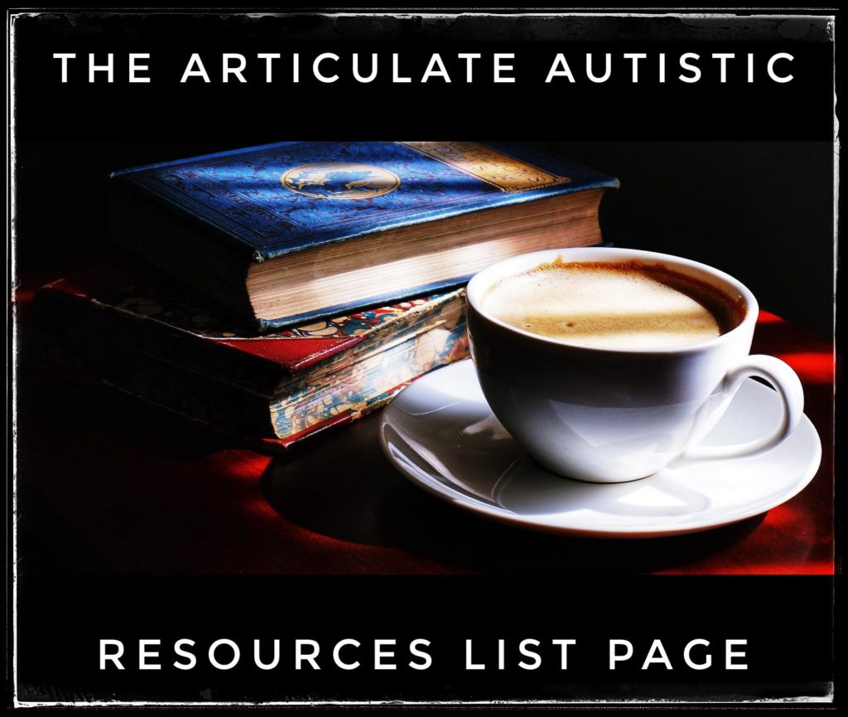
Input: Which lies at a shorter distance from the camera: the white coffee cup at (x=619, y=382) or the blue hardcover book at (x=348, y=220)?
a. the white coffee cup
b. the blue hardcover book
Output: a
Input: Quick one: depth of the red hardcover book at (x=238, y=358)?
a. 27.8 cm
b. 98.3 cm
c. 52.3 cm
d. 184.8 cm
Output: c
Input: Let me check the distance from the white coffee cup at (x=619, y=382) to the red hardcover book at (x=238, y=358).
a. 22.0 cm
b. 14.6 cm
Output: b
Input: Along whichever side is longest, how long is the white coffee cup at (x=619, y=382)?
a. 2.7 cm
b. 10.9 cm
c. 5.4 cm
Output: b
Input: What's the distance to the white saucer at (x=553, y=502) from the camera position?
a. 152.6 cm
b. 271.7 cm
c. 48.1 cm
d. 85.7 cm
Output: c
